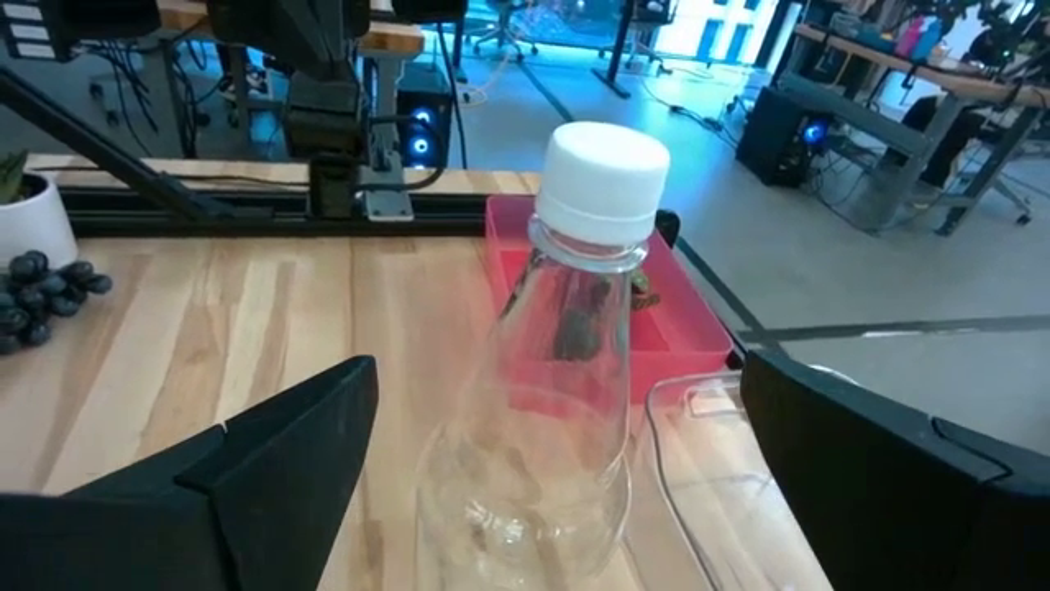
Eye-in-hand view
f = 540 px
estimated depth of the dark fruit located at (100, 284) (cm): 44.6
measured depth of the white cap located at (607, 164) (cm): 11.9
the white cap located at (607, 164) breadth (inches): 1.1
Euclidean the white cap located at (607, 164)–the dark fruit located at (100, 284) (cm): 49.7
